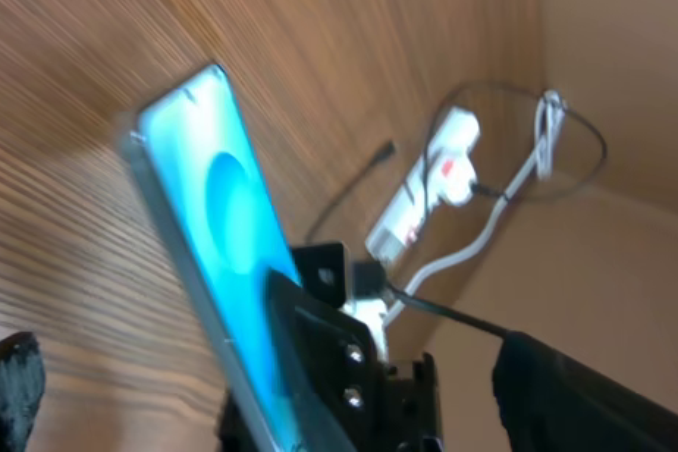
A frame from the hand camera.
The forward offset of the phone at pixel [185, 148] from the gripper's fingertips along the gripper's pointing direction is 6.1 cm.
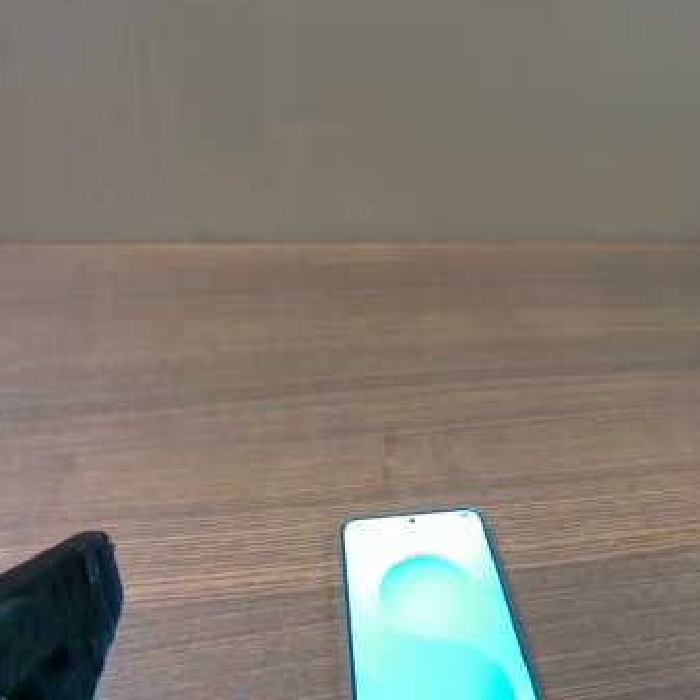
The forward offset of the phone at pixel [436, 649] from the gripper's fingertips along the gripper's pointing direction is 11.1 cm.
